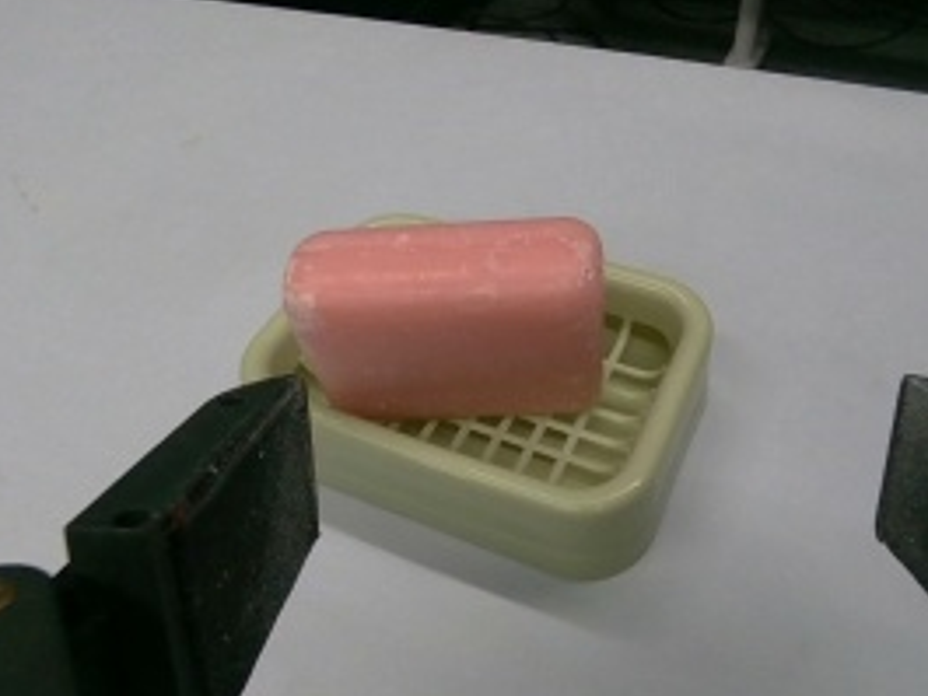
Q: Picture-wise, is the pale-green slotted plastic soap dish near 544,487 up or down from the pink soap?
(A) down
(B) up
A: A
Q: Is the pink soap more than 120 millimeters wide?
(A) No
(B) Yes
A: A
